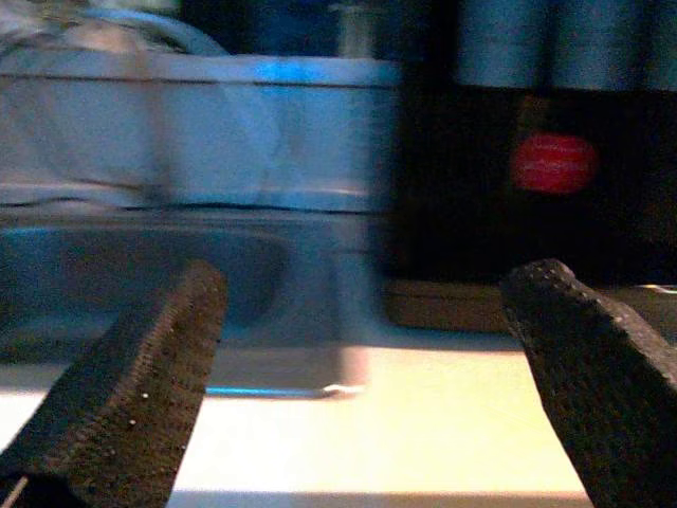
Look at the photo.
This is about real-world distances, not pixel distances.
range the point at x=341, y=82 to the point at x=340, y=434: 49.8cm
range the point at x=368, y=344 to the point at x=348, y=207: 37.4cm
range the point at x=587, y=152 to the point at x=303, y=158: 40.1cm
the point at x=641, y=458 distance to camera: 6.2cm
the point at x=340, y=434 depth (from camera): 22.1cm
